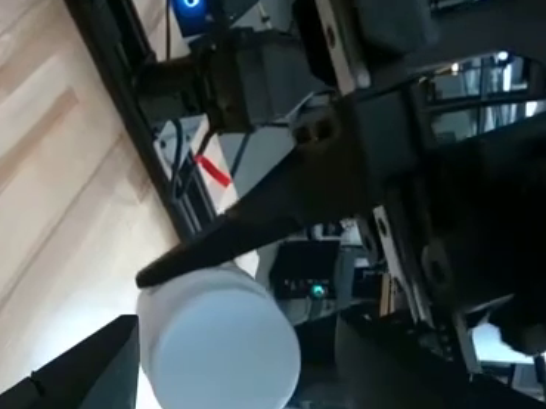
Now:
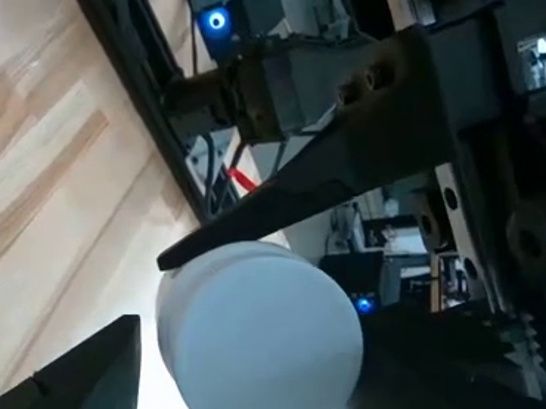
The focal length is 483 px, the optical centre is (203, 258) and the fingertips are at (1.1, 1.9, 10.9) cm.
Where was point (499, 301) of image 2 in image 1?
[420, 313]
